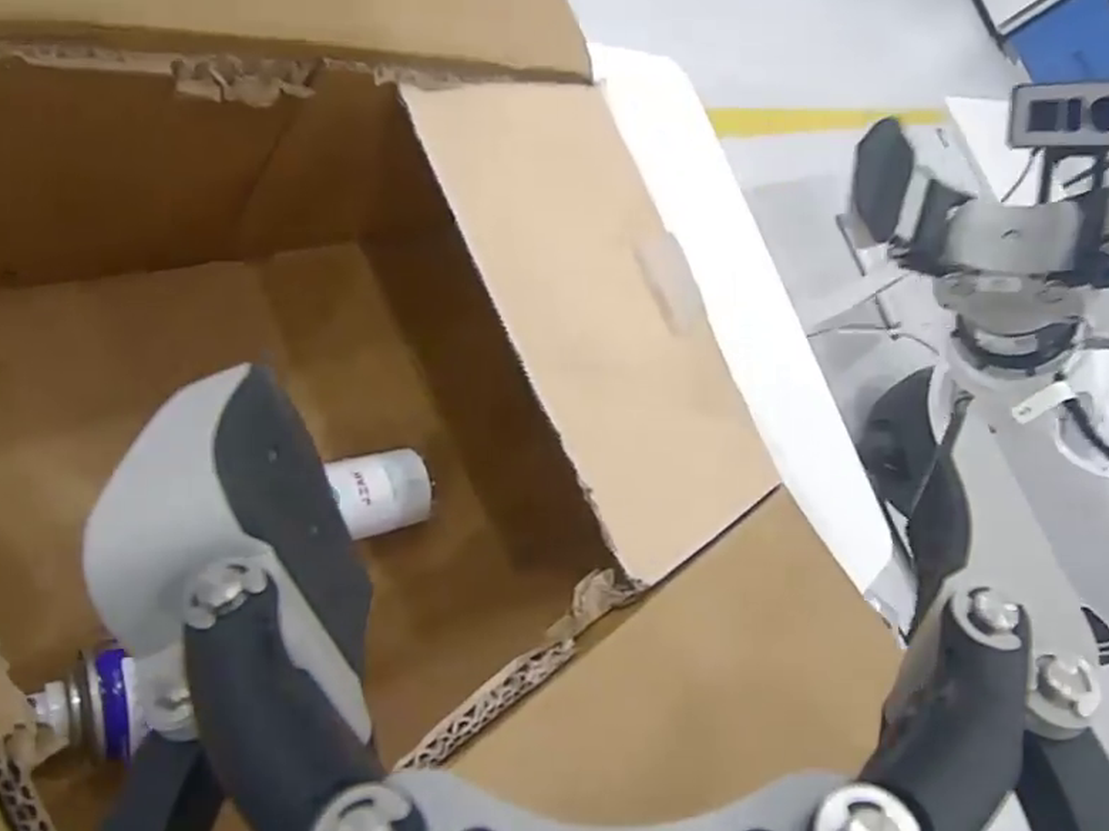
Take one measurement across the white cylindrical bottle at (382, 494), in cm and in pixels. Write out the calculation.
Real span ≈ 3.9 cm
Edge pixels: (373, 454), (391, 533)
Span in the image = √((391 − 373)² + (533 − 454)²) = 81 px
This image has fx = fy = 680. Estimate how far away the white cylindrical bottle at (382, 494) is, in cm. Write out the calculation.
Distance = focal length × real span ÷ span in the image = 680 × 3.9 ÷ 81 = 32.7 cm
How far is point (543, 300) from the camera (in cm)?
28.6
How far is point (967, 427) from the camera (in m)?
0.118
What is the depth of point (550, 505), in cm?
43.1
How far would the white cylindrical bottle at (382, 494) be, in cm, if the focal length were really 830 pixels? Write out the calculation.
Distance = focal length × real span ÷ span in the image = 830 × 3.9 ÷ 81 = 40.0 cm
